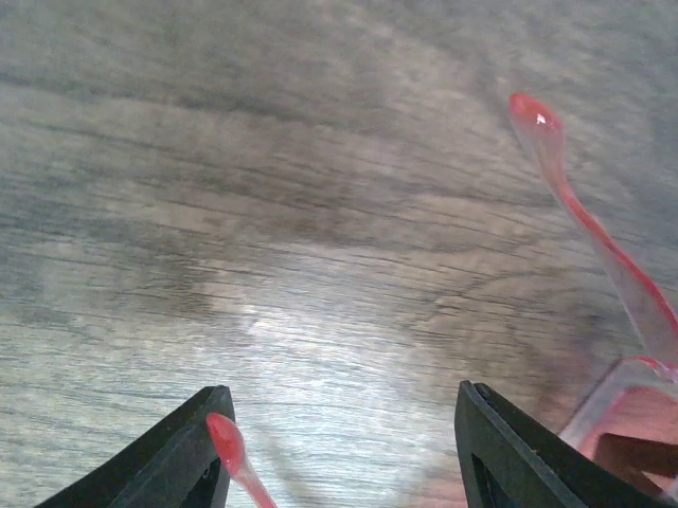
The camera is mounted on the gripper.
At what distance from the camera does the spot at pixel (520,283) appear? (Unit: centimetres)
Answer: 15 cm
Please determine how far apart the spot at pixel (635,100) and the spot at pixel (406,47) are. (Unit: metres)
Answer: 0.09 m
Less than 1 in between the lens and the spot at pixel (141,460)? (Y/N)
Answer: N
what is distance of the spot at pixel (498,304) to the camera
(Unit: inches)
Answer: 6 in
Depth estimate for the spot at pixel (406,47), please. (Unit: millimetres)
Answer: 118 mm
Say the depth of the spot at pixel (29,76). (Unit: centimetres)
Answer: 9 cm
